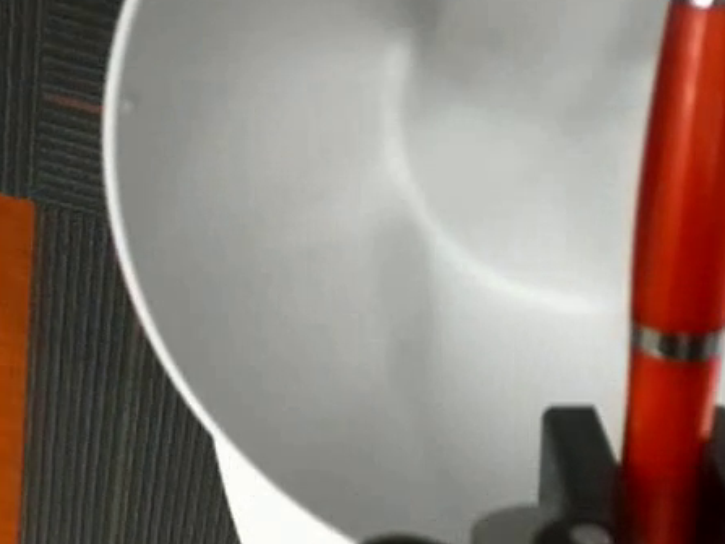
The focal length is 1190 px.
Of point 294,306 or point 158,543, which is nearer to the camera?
point 294,306

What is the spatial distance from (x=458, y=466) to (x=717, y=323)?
12.8 cm

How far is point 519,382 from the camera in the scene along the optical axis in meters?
0.272

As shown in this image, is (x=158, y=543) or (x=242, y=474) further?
(x=158, y=543)

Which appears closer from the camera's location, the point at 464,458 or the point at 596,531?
the point at 596,531

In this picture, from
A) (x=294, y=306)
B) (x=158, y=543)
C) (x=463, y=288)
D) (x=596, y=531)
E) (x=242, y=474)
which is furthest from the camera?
(x=158, y=543)

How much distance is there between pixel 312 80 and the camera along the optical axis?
25.1 centimetres

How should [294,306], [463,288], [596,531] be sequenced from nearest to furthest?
[596,531], [294,306], [463,288]

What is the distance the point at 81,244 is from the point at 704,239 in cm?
102.9

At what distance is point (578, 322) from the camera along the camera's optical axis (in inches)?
10.78

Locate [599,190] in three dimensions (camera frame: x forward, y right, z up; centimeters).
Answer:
(26.4, 5.3, 1.8)

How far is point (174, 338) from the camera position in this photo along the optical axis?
0.744 feet

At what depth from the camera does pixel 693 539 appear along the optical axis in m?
0.146

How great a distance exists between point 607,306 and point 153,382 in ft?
3.078

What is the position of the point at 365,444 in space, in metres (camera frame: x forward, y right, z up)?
(0.253, 0.001, -0.037)

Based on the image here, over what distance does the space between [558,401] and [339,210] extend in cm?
6.7

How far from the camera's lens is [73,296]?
1146mm

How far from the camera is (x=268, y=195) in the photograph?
0.252 metres

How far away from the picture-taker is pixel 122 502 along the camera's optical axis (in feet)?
4.068

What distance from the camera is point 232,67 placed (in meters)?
0.233

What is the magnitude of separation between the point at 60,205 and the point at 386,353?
0.890 m

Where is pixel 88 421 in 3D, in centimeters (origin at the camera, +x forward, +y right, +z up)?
(120.7, -27.5, -15.2)

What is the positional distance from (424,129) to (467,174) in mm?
14
